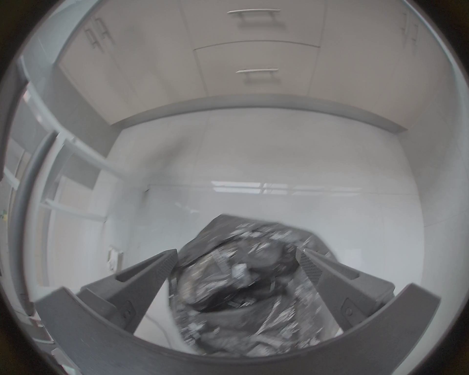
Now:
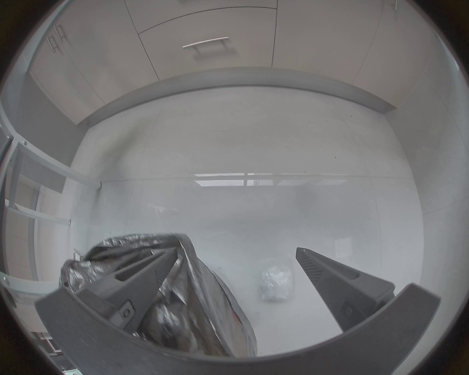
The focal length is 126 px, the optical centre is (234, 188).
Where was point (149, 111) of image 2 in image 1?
[194, 122]
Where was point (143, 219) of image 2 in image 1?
[202, 220]
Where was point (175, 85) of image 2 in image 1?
[220, 101]
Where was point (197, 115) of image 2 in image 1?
[244, 132]
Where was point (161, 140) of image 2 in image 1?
[214, 152]
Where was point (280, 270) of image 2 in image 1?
hidden
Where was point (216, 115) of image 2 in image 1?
[261, 135]
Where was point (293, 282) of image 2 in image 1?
hidden
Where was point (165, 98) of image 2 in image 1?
[209, 111]
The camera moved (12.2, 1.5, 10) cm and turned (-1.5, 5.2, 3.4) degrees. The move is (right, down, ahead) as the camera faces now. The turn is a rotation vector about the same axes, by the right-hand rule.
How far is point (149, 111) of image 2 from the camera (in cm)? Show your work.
Same point in image 1: (194, 122)
Lens distortion: too large to triangulate
Depth: about 47.6 cm
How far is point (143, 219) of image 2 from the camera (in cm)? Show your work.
Same point in image 1: (202, 220)
Lens distortion: too large to triangulate
Depth: about 30.9 cm
